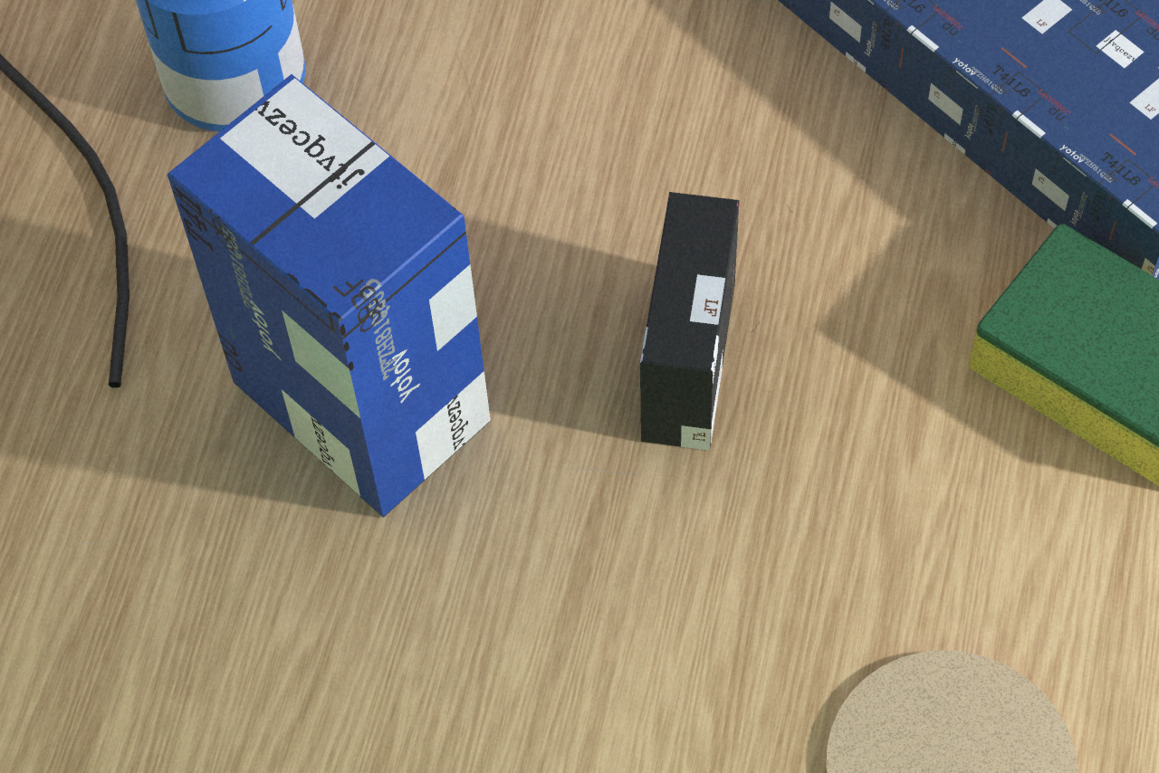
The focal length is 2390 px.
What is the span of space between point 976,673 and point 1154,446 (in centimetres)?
11.8

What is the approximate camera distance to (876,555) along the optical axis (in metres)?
0.968

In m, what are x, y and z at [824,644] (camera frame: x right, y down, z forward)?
(0.097, 0.102, 0.950)

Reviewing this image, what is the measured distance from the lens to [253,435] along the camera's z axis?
1.003 m

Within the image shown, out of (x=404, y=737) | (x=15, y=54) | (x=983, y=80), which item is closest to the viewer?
(x=404, y=737)

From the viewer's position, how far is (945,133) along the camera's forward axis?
1062mm

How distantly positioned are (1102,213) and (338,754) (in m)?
0.387

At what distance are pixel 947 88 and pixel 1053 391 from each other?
14.9cm

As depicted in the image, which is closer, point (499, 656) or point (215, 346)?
point (499, 656)

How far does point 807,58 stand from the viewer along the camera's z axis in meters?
1.090

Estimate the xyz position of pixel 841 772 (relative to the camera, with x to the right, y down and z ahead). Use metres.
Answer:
(0.101, 0.149, 0.920)

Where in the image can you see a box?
(688, 320)

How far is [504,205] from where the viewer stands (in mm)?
1056

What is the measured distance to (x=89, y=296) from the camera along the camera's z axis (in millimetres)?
1039

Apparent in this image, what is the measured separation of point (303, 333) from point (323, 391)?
0.040 metres

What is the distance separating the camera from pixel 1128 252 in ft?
3.299

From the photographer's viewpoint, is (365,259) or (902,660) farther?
(902,660)

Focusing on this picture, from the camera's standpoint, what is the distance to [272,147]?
2.891 ft
